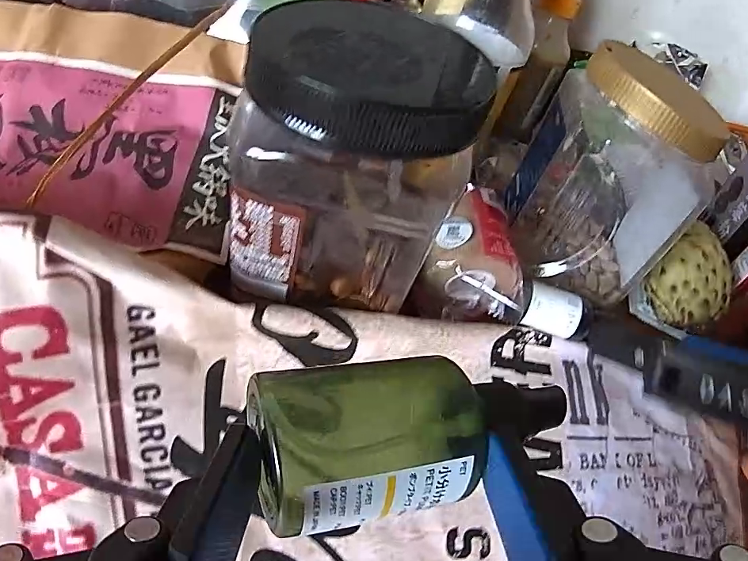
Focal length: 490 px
Suppose a fan blew on the printed cloth located at (55, 437) from the side that faces away from the centre of the picture. Which way would it get pushed, right or left? right
To protect a centred gripper from the printed cloth located at (55, 437), on which side should a bumper pad go, right or left? left
If the image is read out row by row starting from the top, is the black-lidded jar reached after the dark green plastic bottle located at (364, 445)? no
